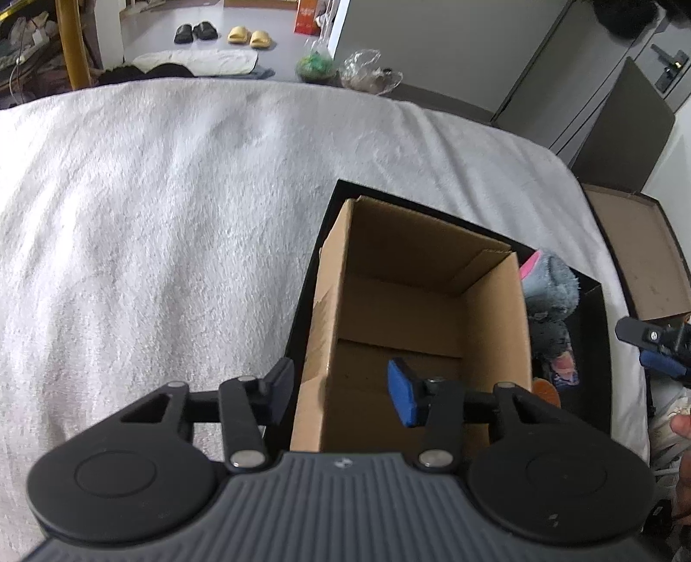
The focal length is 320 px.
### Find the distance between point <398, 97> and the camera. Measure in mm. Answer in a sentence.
The estimated depth of point <398, 97> from the camera is 1248 mm.

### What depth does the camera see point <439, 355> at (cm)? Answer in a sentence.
Relative to the camera, point <439, 355> sits at a depth of 27.7 cm.

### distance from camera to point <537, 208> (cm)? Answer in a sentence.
Point <537, 208> appears at a camera distance of 43.8 cm.

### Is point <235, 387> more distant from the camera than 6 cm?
Yep

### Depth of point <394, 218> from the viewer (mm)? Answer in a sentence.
The z-distance from the camera to point <394, 218> is 231 mm.

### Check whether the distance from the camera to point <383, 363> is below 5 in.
Nope

